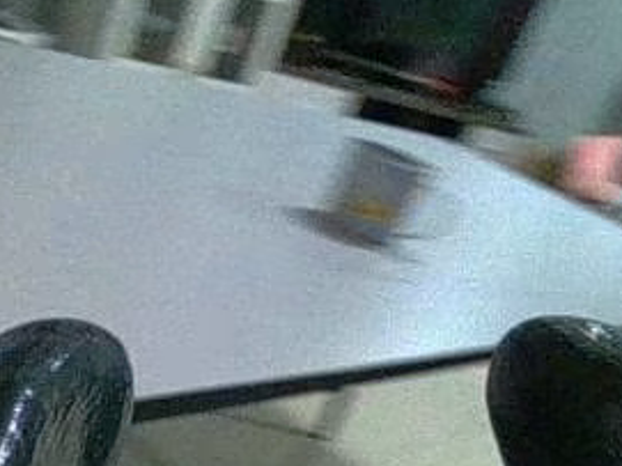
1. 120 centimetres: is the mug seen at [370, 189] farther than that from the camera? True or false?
false
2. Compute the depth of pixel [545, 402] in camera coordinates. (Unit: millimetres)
93
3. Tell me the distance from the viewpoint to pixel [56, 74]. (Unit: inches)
37.5
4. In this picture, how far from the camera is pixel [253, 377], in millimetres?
448
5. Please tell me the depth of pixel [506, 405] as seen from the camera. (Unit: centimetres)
10.4
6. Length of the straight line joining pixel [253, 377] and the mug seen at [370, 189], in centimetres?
41.5
